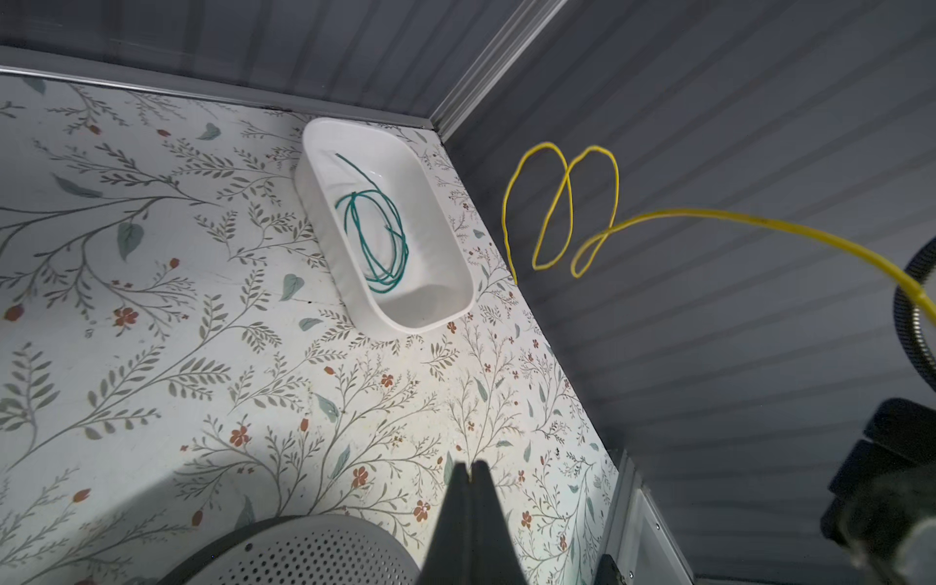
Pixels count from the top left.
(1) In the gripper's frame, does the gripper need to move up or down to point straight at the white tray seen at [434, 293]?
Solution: Move down.
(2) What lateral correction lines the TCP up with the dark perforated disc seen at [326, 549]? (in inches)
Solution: 4 inches to the left.
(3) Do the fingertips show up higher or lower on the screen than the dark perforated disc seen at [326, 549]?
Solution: In the picture, the fingertips appear higher than the dark perforated disc seen at [326, 549].
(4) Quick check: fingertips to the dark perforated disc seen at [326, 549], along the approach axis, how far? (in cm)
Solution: About 6 centimetres along the axis.
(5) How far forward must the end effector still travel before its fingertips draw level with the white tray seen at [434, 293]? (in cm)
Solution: 34 centimetres along the approach axis.
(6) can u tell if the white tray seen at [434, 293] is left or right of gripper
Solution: The answer is left.
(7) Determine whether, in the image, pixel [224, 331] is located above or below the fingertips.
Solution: Pixel [224, 331] appears above the fingertips in the image.
